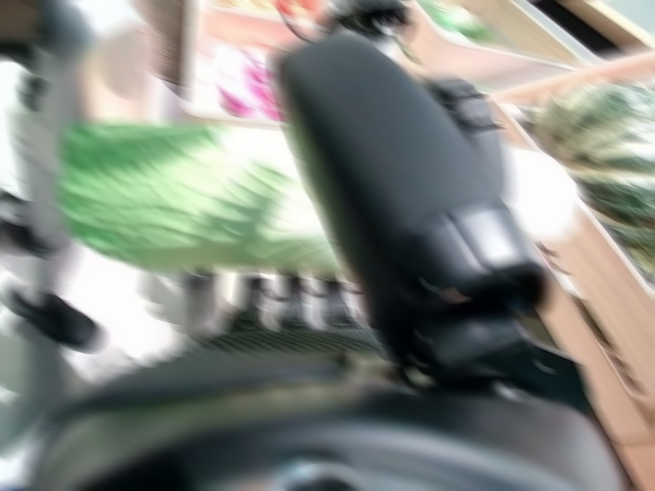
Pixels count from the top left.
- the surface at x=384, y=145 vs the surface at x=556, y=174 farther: The surface at x=556, y=174.
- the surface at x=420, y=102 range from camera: 6.8 cm.
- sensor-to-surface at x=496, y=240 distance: 5.4 cm.
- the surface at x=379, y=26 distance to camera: 23.4 cm.
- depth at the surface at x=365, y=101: 6.9 cm.
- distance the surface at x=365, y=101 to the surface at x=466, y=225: 3.6 cm.
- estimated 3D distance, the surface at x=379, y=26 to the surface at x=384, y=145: 22.4 cm.
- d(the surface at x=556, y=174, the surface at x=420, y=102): 18.0 cm.
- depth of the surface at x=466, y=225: 5.4 cm.
